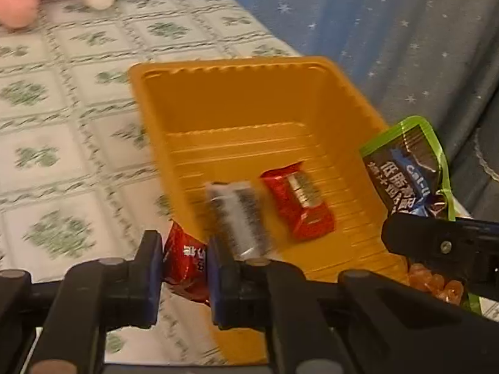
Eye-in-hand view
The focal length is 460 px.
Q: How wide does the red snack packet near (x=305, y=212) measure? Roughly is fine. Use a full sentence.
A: The width across the red snack packet near (x=305, y=212) works out to 4 cm.
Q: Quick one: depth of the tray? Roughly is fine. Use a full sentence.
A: The z-distance from the camera to the tray is 45 cm.
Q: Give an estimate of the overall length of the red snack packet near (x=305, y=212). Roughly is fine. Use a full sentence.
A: The maximum extent of the red snack packet near (x=305, y=212) is roughly 7 cm.
